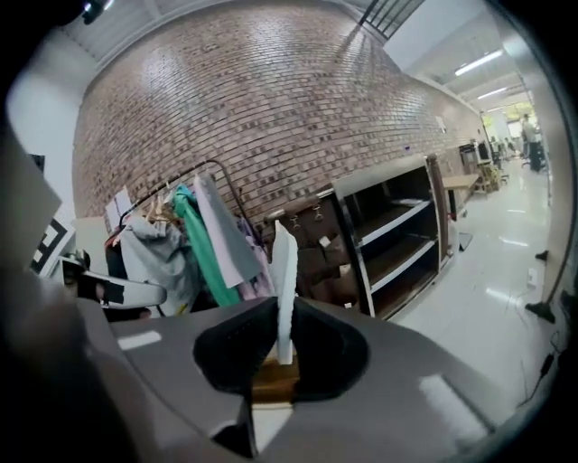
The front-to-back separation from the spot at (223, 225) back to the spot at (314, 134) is 441 mm.
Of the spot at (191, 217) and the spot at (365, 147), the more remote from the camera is the spot at (365, 147).
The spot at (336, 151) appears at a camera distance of 1053 mm.
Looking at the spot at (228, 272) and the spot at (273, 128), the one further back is the spot at (273, 128).
